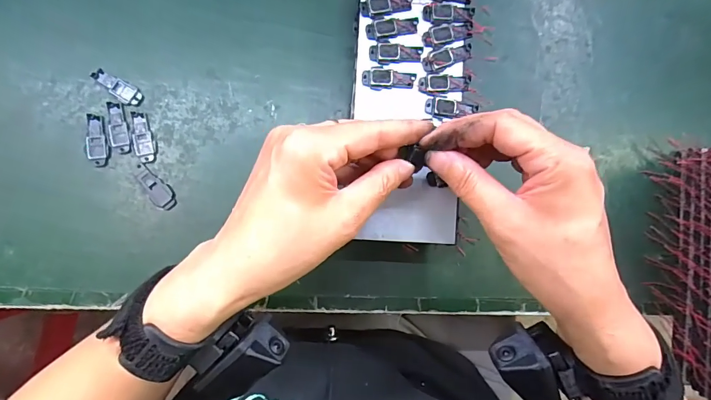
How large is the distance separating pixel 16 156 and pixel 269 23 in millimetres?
218

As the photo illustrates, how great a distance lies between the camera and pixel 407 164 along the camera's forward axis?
0.242 metres

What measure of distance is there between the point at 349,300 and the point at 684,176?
1.022ft

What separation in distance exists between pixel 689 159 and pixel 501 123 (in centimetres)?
24.7

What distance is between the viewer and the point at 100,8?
1.022ft

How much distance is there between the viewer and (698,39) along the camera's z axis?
36.2cm

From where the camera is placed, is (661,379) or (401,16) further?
(401,16)

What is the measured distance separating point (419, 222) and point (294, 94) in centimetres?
14.6

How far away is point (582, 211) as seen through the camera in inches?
7.64

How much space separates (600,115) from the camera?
351 mm

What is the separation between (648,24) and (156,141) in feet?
1.434

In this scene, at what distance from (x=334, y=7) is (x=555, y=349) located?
30.1 cm

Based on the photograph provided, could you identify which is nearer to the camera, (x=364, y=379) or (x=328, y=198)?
(x=328, y=198)

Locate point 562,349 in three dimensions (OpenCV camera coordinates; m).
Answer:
(0.126, 0.090, 0.238)

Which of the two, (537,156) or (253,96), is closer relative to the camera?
(537,156)

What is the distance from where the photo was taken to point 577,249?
19.4 centimetres

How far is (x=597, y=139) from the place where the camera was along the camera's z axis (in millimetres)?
349

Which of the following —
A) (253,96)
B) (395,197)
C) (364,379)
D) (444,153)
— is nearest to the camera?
(444,153)

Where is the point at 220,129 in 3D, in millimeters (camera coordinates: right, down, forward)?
(-108, -56, 316)

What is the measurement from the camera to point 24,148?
30.0 cm

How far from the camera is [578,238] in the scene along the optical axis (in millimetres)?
194

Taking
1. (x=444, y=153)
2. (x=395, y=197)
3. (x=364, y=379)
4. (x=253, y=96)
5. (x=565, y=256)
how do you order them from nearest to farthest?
(x=565, y=256), (x=444, y=153), (x=364, y=379), (x=395, y=197), (x=253, y=96)

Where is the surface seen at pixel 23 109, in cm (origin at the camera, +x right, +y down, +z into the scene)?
(-25.1, -6.9, 30.0)
